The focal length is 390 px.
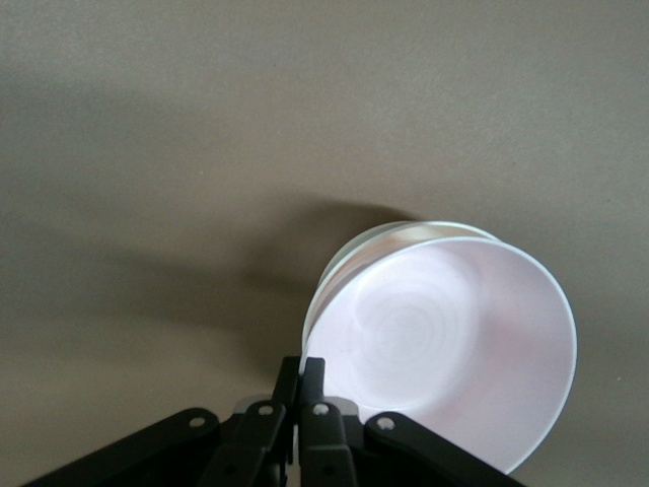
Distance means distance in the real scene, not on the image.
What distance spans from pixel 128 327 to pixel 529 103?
0.249m

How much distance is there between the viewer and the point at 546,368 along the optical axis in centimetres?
17.9

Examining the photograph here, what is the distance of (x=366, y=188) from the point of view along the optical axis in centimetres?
21.0

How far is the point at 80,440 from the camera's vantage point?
0.230 m

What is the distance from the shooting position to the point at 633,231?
0.777 ft

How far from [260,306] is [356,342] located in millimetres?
58

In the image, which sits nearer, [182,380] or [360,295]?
[360,295]

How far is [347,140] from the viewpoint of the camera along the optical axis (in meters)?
0.203

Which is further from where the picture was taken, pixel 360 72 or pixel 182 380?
pixel 182 380

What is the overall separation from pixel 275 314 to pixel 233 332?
0.085 feet

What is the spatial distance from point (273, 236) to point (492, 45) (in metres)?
0.149

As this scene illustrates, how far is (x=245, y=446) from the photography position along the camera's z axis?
97mm

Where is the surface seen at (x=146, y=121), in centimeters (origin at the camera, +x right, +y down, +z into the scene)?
(-8.8, -6.1, 18.9)

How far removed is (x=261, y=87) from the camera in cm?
19.2

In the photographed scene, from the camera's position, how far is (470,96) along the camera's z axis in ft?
0.665

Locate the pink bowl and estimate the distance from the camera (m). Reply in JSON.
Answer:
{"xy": [446, 344], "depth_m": 0.210}

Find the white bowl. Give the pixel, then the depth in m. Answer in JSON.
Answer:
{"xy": [358, 246], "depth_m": 0.196}

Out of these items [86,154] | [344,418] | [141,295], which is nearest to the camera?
[344,418]

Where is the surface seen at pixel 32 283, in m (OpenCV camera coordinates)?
(-0.154, 0.019, 0.203)
